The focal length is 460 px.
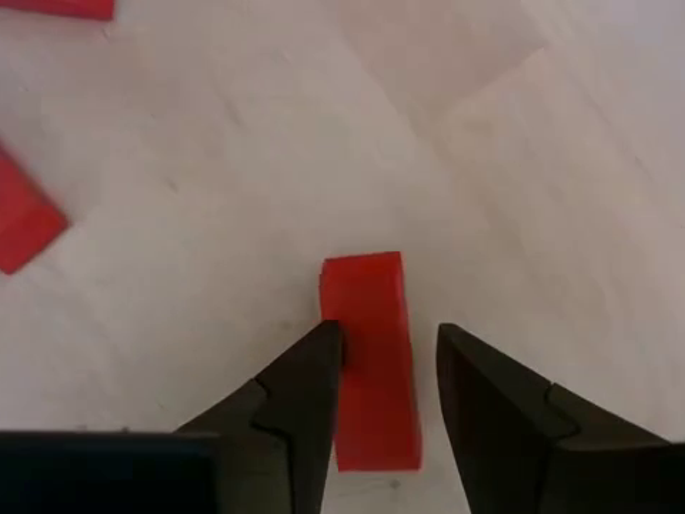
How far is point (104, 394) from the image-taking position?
108 mm

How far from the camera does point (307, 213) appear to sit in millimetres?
116

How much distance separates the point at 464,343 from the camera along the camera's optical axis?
91 millimetres

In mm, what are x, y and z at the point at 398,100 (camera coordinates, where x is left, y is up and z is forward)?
(-15, 41, 121)

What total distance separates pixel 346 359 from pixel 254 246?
0.035 m

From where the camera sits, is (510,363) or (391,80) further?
(391,80)

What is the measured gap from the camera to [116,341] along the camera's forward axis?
110 mm

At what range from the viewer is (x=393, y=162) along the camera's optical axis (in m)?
0.119

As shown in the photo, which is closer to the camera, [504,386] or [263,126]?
[504,386]

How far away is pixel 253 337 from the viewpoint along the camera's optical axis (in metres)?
0.112

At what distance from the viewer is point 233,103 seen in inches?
4.67

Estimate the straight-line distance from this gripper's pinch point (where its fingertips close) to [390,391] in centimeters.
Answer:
1.1

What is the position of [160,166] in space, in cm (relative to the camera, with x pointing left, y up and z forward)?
(4.6, 2.3, 11.6)

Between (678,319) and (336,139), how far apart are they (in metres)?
0.099

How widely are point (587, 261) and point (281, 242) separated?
7.8 centimetres

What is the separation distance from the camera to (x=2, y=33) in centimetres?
11.8

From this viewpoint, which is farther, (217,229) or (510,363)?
(217,229)

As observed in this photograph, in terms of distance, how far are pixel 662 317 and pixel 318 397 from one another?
0.315ft

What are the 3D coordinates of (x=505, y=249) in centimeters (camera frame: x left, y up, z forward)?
(-4.1, 0.2, 11.7)

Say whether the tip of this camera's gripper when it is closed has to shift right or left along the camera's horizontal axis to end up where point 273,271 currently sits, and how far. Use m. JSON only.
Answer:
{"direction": "left", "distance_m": 0.027}

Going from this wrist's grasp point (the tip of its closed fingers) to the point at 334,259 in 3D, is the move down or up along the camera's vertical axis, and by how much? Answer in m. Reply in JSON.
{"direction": "up", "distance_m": 0.020}

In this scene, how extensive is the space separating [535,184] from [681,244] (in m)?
0.041

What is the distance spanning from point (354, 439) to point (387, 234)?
0.161 feet

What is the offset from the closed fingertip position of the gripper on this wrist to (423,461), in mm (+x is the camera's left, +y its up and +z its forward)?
(-9, -29, 0)

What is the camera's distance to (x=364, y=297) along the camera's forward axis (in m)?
0.107
